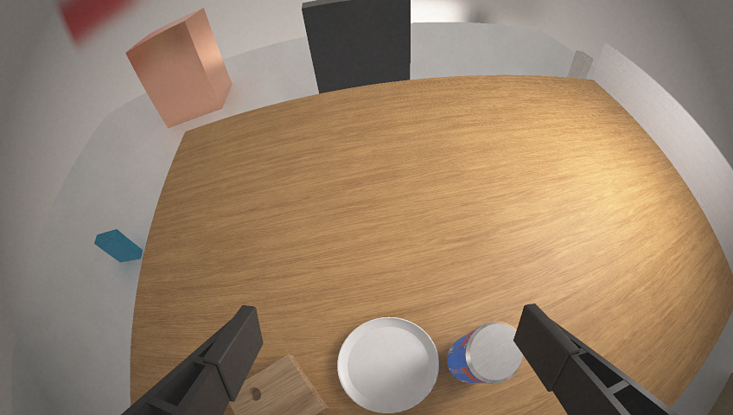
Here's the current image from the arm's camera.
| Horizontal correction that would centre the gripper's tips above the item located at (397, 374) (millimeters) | 2 |
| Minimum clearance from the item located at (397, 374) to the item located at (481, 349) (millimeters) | 13 |
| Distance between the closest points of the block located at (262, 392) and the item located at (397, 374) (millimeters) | 36 |
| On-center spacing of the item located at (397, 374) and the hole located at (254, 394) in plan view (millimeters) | 200 |
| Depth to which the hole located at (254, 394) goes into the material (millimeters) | 10 |
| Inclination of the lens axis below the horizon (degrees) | 55 |
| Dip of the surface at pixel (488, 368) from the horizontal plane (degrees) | 0 |
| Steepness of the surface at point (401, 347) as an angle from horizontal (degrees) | 0 |
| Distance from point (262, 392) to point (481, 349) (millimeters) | 301 |
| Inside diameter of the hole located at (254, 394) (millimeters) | 21 |
